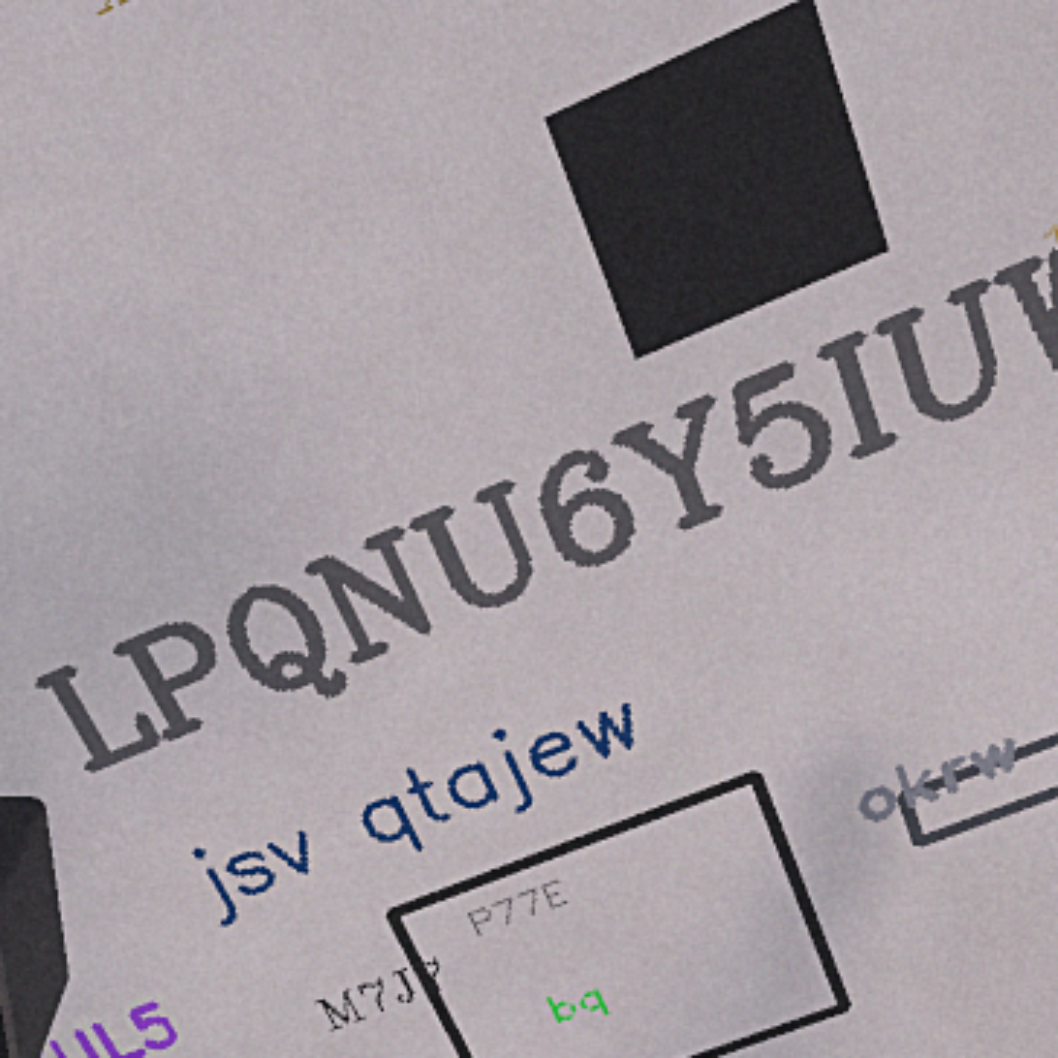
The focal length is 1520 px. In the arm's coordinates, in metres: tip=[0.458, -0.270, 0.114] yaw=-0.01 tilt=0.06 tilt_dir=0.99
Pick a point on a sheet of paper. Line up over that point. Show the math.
Sheet of paper: at (483, 626)
Going straight down, the gripper lands at: (529, 651)
Offset right in the image ≈ -0.005 m
Offset up in the image ≈ 0.003 m
Image right, in the arm's axes = (cos(yaw), sin(yaw)) = (cos(-0.01), sin(-0.01)) = (1.000, -0.010)
Image up, in the arm's axes = (-sin(yaw), cos(yaw)) = (0.010, 1.000)
Move = offset right × image right + offset up × image up = -0.005 × (1.000, -0.010) + 0.003 × (0.010, 1.000) = (-0.005, 0.003) m
New position = tip + move = (0.458, -0.270) + (-0.005, 0.003) = (0.453, -0.267) m
Distance to move = √((-0.005)² + 0.003²) = 0.006 m
Lined up before moving (within 0.02 m)? 0.006 < 0.02, so yes
